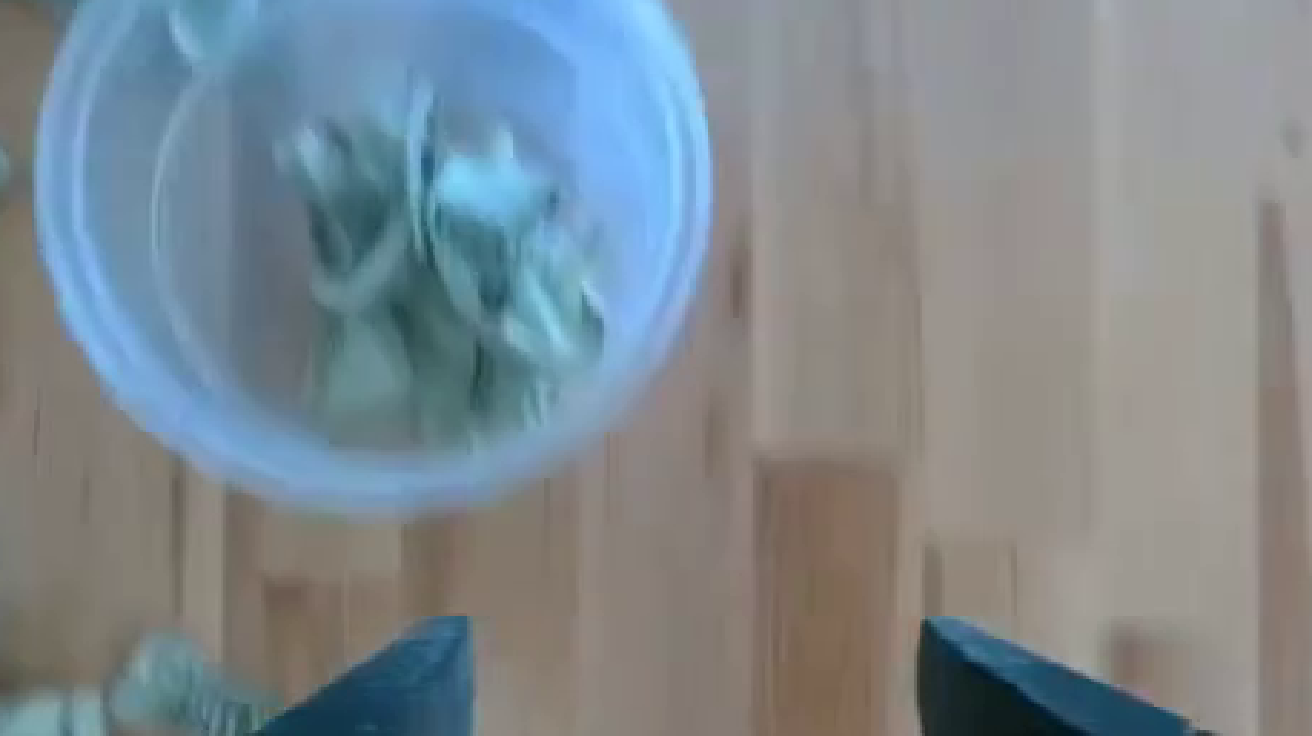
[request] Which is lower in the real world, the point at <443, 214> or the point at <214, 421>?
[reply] the point at <443, 214>
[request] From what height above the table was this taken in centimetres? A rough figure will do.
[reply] 23 centimetres
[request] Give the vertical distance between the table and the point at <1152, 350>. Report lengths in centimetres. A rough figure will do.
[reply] 0 centimetres
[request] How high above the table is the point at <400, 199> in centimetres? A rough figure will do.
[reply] 3 centimetres
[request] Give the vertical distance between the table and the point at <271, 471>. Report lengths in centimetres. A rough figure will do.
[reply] 9 centimetres
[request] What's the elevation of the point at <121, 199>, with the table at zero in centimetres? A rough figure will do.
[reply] 8 centimetres
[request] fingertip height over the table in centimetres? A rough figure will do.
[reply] 13 centimetres
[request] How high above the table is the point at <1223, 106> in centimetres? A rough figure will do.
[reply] 0 centimetres
